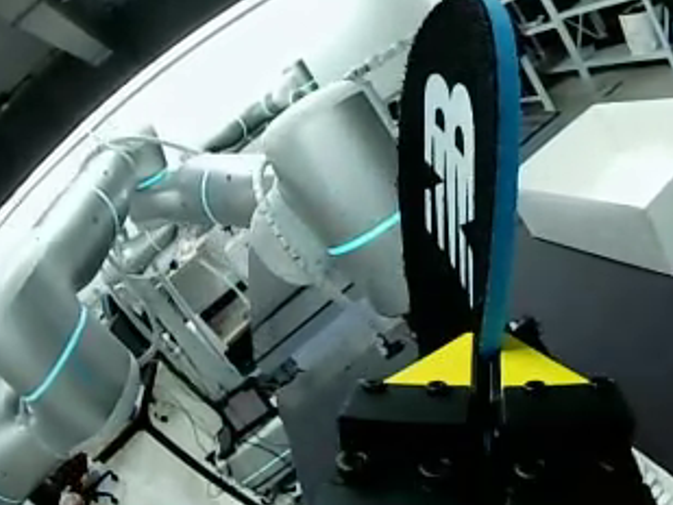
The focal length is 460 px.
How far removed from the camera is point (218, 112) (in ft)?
15.078

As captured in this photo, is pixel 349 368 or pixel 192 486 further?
pixel 192 486

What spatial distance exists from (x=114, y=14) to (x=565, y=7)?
4.759 meters

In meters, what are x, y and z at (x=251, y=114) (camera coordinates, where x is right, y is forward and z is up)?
(-0.330, 1.618, 0.483)

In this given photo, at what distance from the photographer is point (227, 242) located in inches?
180.92

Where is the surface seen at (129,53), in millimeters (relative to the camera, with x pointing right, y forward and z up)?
(-2376, 4253, 1906)

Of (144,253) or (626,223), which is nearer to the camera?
(626,223)

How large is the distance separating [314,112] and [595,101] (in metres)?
3.638

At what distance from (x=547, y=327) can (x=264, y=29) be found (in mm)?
4640

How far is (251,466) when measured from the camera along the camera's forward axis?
6.343 feet

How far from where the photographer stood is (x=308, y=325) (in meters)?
1.359

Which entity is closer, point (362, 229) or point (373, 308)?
point (362, 229)

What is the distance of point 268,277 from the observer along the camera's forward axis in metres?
1.966

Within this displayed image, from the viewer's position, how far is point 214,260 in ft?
14.865

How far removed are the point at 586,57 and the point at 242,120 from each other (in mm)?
3574

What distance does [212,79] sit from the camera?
4.510 metres

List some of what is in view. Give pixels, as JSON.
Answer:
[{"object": "insole", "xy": [458, 177]}]

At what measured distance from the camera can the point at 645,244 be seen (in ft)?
1.794
